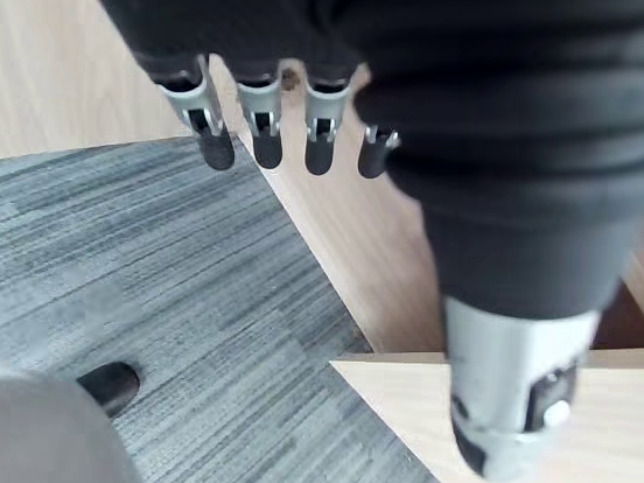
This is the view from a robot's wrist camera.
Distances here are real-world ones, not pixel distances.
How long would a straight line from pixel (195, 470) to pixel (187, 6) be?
58.8 cm

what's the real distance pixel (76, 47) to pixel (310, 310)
Around 48.2 cm, point to point.

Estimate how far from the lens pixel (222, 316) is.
Estimated at 56.4 cm.

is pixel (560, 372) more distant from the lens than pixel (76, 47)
nope

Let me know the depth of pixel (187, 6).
Somewhere near 5.4 cm.

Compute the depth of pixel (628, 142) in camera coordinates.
4.1 cm.

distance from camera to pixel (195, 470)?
I'd estimate 49.5 cm.

